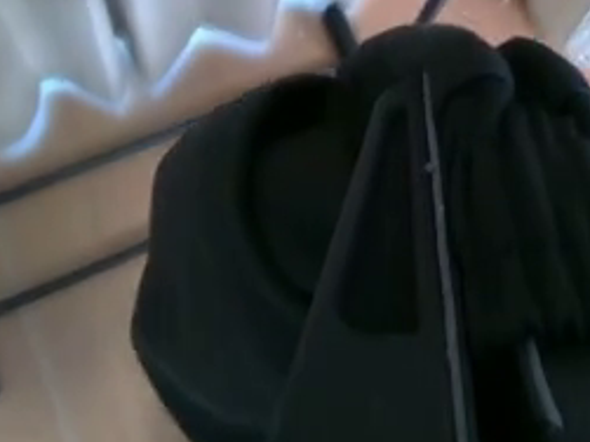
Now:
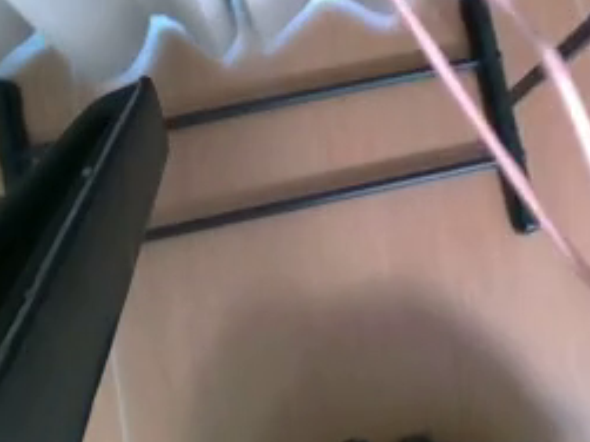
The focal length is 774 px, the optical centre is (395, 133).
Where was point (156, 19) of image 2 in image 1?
[47, 84]
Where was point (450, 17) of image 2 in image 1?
[315, 34]
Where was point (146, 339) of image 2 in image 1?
[91, 381]
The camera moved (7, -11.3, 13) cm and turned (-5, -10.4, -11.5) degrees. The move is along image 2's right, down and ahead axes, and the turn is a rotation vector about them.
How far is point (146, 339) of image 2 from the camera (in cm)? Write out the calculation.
Same point in image 1: (91, 381)
Lens distortion: small
Corrected for the turn = (91, 381) rotated by (5, 10.4, 11.5) degrees = (215, 250)
Disparity in y = 250 - 339 = -89 px
Pixels from centre = 250 - 133 = 117 px
Depth = (focal length · move down - pixels from centre · move ahead) / disparity = (774 · (-11.3) - 117 · 13) / (-89) = (-8746.2 - 1521) / (-89) = -10267.2 / (-89) = 115.4 cm
